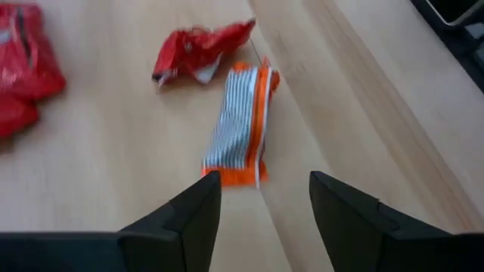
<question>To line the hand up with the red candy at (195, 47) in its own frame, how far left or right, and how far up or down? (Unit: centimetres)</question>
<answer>Left: 4.2 cm, up: 5.6 cm.</answer>
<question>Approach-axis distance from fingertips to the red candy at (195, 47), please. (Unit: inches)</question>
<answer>2.8 in.</answer>
